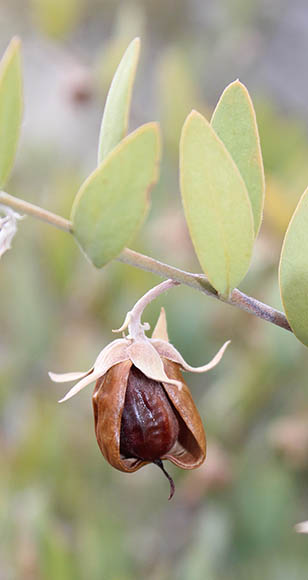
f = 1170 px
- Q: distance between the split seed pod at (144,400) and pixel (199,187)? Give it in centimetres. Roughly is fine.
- approx 4 centimetres
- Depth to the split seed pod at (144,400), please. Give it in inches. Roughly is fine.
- It's 8 inches away.
